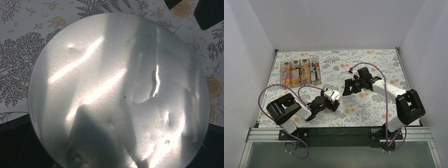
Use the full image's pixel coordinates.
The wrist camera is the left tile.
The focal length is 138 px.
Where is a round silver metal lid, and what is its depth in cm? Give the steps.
Position in the image: (119, 91)
Opposite edges: (28, 90), (208, 90)
Apparent size = 208 − 28 = 180 px
Physical size ≈ 8.1 cm
Distance = focal length × physical size ÷ apparent size = 138 × 8.1 ÷ 180 = 6.2 cm
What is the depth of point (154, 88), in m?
0.062
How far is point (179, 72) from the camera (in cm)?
6.6
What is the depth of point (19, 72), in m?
0.157
